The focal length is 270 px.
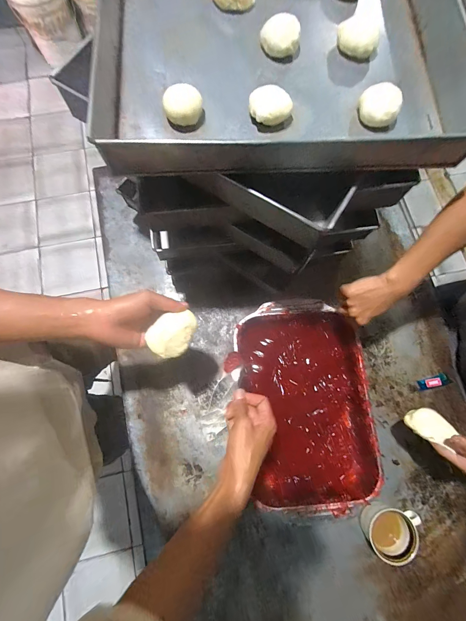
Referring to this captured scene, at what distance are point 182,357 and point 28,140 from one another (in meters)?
1.88

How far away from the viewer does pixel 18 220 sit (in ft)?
4.97

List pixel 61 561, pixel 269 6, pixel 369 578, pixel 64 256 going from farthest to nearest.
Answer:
pixel 64 256 > pixel 369 578 > pixel 269 6 > pixel 61 561

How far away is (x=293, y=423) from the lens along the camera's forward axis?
0.58 metres

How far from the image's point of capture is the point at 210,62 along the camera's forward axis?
1.340ft

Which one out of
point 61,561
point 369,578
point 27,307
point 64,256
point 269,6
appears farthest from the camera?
point 64,256

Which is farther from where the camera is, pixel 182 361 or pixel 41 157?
pixel 41 157

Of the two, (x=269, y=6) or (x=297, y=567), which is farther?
(x=297, y=567)

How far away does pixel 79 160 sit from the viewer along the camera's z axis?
5.362ft

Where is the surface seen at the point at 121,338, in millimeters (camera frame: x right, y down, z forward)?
(-161, 41, 392)

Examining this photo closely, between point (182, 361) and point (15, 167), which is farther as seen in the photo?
point (15, 167)

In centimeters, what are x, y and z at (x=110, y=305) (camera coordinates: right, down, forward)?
(-16.9, -0.6, 37.5)

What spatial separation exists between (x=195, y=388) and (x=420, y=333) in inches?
20.77

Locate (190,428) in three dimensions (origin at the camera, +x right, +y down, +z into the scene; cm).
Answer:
(-9.5, 26.7, 61.3)

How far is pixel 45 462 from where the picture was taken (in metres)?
0.30

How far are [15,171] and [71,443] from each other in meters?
1.96

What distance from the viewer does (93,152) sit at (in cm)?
159.3

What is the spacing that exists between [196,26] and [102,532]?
1.67 meters

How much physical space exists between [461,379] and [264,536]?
51.9 cm

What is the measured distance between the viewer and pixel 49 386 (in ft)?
1.24

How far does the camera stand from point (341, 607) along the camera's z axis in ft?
1.73

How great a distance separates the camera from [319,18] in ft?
1.40

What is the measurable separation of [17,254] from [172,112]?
157.6cm
